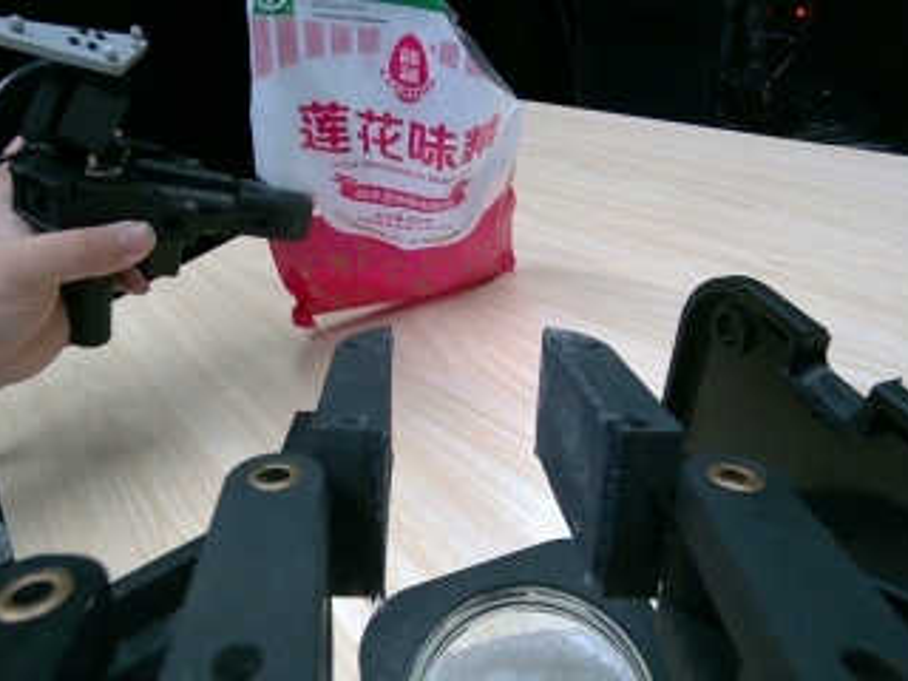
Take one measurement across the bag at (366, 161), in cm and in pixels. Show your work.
Real size ~ 14.2 cm
Opposite edges: (258, 165), (516, 157)
Size in pixels = sqrt((516 - 258)**2 + (165 - 157)**2) = 258 px
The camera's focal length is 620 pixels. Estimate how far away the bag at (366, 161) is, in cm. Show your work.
Depth = focal length * real size / size in pixels = 620 * 14.2 / 258 = 34.1 cm
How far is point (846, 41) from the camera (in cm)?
156.9
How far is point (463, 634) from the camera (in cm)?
15.9
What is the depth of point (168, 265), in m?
0.312
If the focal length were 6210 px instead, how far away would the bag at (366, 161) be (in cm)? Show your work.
Depth = focal length * real size / size in pixels = 6210 * 14.2 / 258 = 341.8 cm
